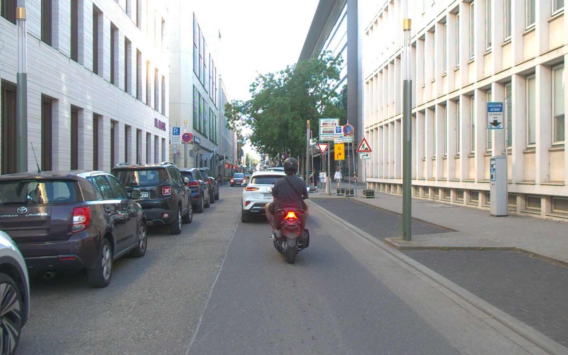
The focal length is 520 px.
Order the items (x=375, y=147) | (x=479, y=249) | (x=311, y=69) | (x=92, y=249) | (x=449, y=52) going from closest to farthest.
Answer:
1. (x=92, y=249)
2. (x=479, y=249)
3. (x=449, y=52)
4. (x=375, y=147)
5. (x=311, y=69)

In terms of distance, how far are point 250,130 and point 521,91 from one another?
39.2 m

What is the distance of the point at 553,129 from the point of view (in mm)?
13345

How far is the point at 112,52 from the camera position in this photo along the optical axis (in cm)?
2372

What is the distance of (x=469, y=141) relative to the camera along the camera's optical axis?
18572mm

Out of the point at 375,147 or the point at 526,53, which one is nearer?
the point at 526,53

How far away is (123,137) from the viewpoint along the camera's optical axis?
24.5 m

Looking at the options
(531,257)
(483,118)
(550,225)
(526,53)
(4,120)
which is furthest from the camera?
(483,118)

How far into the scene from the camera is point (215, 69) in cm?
7910

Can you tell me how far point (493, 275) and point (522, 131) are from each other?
8.49 meters

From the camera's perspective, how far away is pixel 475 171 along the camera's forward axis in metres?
18.1

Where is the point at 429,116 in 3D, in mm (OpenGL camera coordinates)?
(6348, 2549, -22457)

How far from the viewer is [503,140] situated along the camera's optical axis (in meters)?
16.0

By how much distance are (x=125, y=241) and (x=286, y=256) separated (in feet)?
8.74

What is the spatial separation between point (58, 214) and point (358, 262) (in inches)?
194

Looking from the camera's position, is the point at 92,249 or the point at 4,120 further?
the point at 4,120

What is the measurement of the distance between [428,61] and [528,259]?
15315mm

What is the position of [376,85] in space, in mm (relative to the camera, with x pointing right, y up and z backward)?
(5917, 5632, -32801)

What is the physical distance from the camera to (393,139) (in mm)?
28929

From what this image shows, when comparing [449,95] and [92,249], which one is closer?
[92,249]

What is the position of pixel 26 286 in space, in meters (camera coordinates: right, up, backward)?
(-2.18, -0.88, -4.40)

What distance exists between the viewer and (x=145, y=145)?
29255 mm

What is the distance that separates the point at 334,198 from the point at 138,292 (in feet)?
70.5
